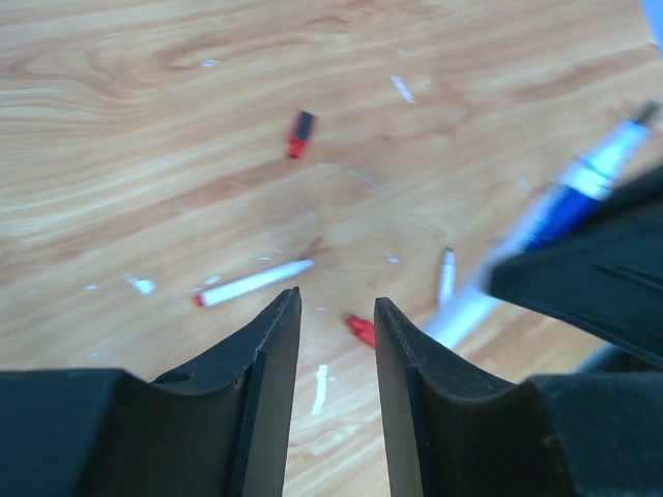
Query: I'd like the distance from the camera to the surface at x=586, y=362. Tell me briefly.
Result: Roughly 38.1 centimetres.
Query: So which is further, the surface at x=507, y=265 or the surface at x=456, y=21? Tell me briefly.
Result: The surface at x=456, y=21 is deeper.
Query: Tell me the distance from the viewpoint to the surface at x=283, y=132. Tell me briefly.
Result: Close to 29.7 centimetres.
Query: Tell me the distance from the viewpoint to the surface at x=572, y=195. Tell me briefly.
Result: Estimated at 13.1 centimetres.
Query: Can you estimate how far the surface at x=507, y=265 is from the surface at x=456, y=21? Tell me briefly.
Result: Somewhere around 32.0 centimetres.
Query: how far the surface at x=283, y=132 from the surface at x=572, y=195
Tell me briefly.
Result: 21.4 centimetres or so.
Query: How far away does the surface at x=426, y=325 sit from the point where this was shot? Tell me briefly.
Result: Roughly 32.2 centimetres from the viewpoint.
Query: How far off is the surface at x=627, y=337 from whoever took this picture? Tell me briefly.
Result: 13.4 centimetres, roughly.
